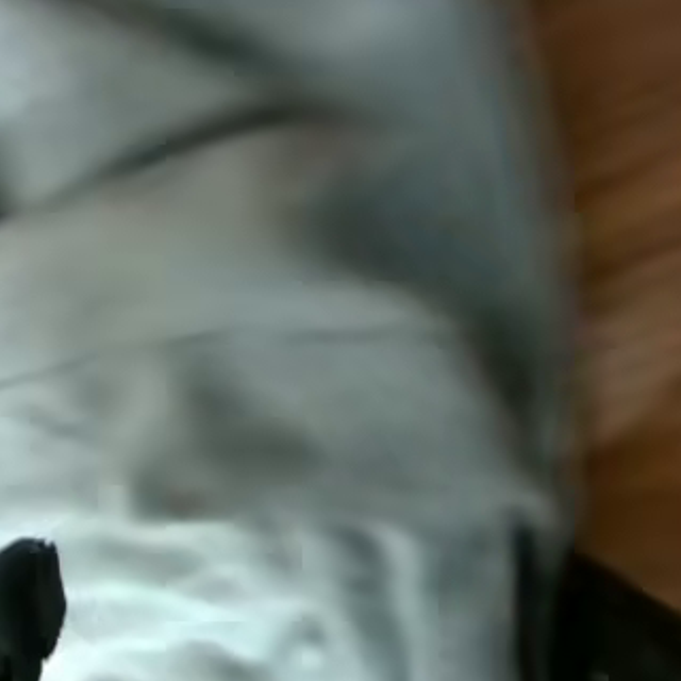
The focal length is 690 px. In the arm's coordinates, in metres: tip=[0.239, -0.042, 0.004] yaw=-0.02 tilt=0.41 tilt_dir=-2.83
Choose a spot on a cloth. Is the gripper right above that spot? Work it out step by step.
Cloth: at (92, 269)
Spot straight below the gripper: (327, 508)
Error right in the picture: about -0.040 m
Error up in the picture: about 0.031 m
Picture right, in the arm's axes = (cos(yaw), sin(yaw)) = (cos(-0.02), sin(-0.02)) = (1.000, -0.020)
Picture up, in the arm's axes = (-sin(yaw), cos(yaw)) = (0.020, 1.000)
Move = error right * picture right + error up * picture up = -0.040 * (1.000, -0.020) + 0.031 * (0.020, 1.000) = (-0.039, 0.032) m
New position = tip + move = (0.239, -0.042) + (-0.039, 0.032) = (0.200, -0.010) m
Distance to move = sqrt((-0.039)^2 + 0.032^2) = 0.050 m
Lined up (within 0.02 m)? 0.050 >= 0.02, so no
